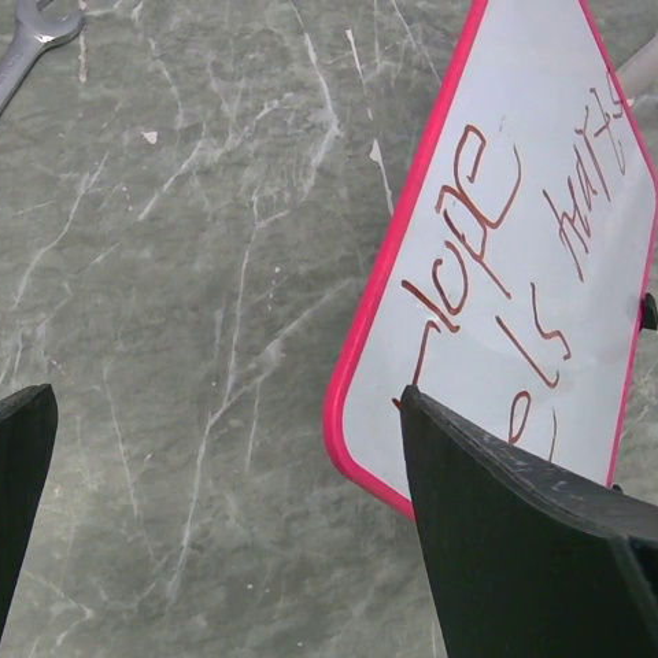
Say whether the arm needs to shift left or right to align with the whiteboard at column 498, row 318. Answer in JSON. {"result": "right"}
How far ahead of the fingertips is the whiteboard, measured along the gripper's pointing direction in centimeters? Round it. Answer in JSON. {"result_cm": 11}
